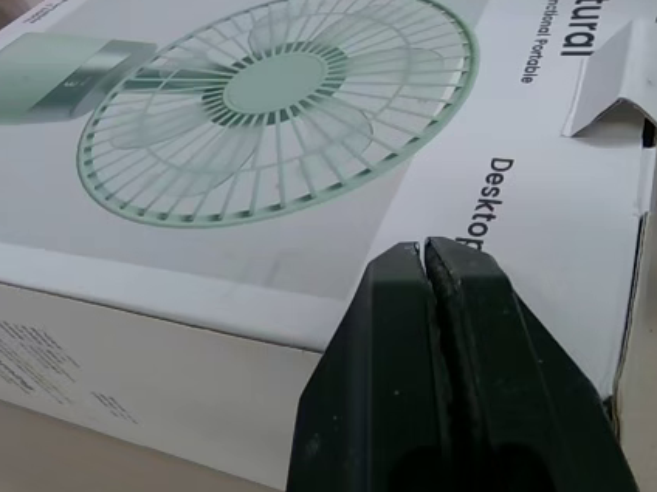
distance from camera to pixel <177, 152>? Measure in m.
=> roughly 0.155 meters
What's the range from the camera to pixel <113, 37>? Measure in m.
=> roughly 0.218 meters
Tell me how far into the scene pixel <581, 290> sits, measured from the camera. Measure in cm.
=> roughly 9.6 centimeters
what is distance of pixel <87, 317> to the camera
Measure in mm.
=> roughly 133 millimeters
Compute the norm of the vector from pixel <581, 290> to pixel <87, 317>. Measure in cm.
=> roughly 9.9 centimeters
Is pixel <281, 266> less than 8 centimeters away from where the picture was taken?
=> no
